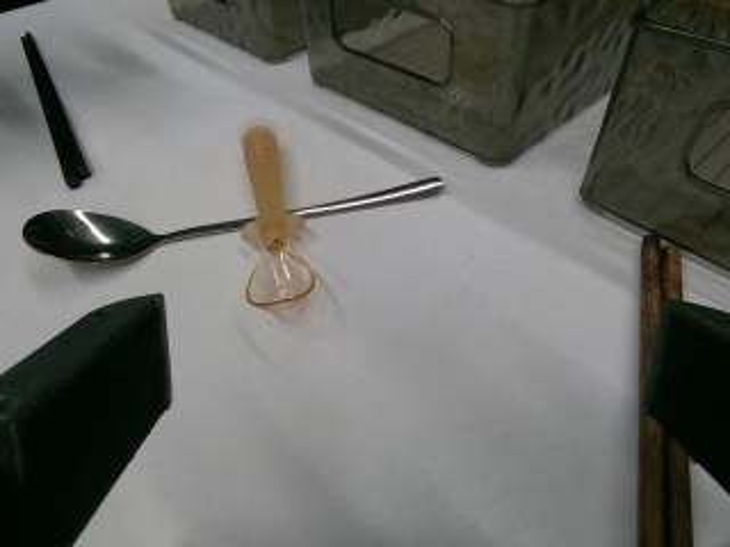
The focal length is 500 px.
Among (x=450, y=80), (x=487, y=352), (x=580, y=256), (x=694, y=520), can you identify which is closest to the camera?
(x=694, y=520)

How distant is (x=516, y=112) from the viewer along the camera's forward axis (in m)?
0.226

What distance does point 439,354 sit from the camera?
0.574 feet

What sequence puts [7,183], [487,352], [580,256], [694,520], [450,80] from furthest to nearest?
1. [7,183]
2. [450,80]
3. [580,256]
4. [487,352]
5. [694,520]

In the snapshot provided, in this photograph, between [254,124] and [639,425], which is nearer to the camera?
[639,425]

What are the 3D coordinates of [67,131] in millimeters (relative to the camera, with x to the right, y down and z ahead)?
(-179, -86, 293)

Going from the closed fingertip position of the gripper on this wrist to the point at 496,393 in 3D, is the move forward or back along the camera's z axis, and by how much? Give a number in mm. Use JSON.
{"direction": "forward", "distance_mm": 51}

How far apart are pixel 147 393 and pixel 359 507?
8.5cm

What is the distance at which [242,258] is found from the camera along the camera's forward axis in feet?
0.700

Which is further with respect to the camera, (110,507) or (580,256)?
(580,256)

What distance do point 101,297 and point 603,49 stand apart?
266 millimetres

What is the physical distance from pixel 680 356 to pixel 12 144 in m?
0.353

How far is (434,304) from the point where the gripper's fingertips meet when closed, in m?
0.080

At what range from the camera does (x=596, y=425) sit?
15.4 cm

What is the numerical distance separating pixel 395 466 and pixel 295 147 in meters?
0.182

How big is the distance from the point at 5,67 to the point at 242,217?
292mm

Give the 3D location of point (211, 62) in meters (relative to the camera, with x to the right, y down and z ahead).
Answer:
(-0.110, -0.151, 0.351)

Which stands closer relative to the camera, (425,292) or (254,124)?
(425,292)

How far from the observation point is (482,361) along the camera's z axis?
172mm

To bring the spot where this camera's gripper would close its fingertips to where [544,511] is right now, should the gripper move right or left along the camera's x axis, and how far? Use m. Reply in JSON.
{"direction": "right", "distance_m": 0.043}

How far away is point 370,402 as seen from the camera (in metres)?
0.164

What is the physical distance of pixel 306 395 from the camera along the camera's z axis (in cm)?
16.7

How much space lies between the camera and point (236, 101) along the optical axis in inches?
12.17

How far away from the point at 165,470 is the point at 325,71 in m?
0.239

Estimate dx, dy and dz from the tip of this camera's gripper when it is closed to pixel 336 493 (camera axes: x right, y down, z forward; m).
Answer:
(-0.015, 0.058, 0.032)

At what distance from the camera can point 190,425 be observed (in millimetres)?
162

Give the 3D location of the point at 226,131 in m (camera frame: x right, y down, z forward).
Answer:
(-0.080, -0.083, 0.286)
